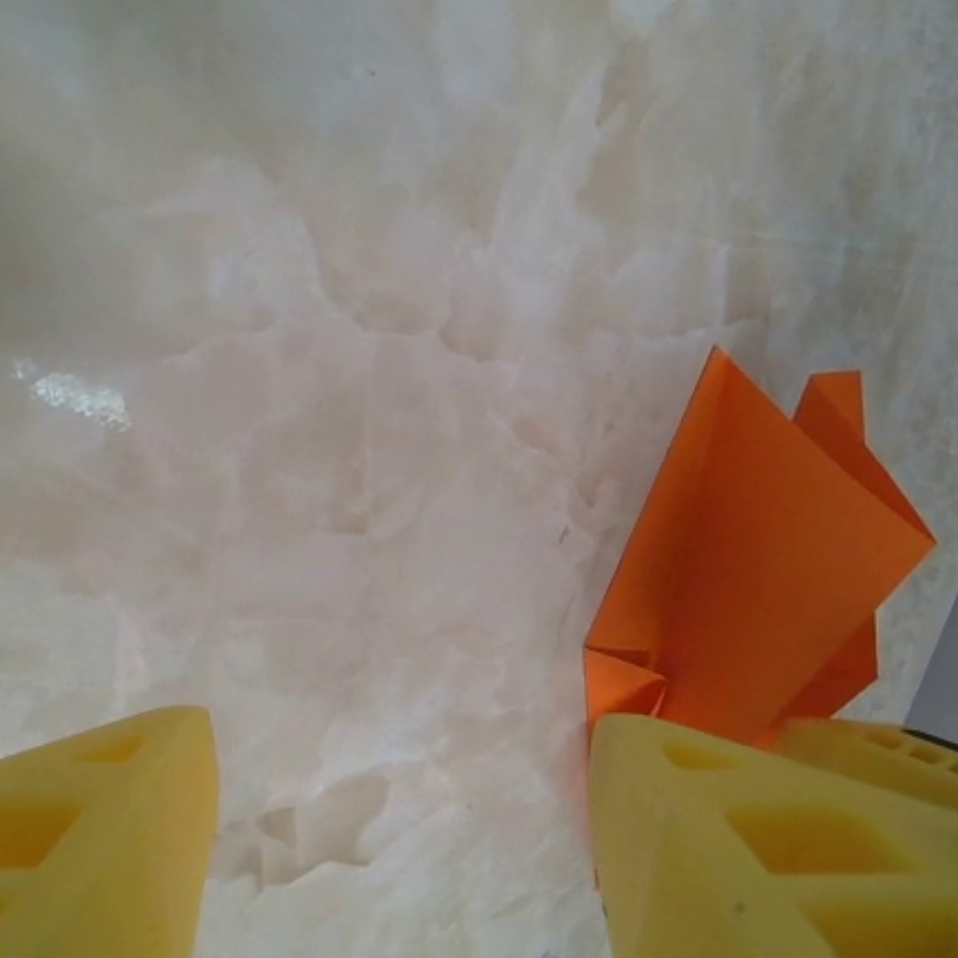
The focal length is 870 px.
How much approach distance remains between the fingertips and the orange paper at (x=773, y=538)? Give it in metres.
0.150 m
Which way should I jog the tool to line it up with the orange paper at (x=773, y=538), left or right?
Right
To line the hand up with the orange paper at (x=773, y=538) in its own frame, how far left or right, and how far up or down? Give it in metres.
0.110 m right, 0.069 m down
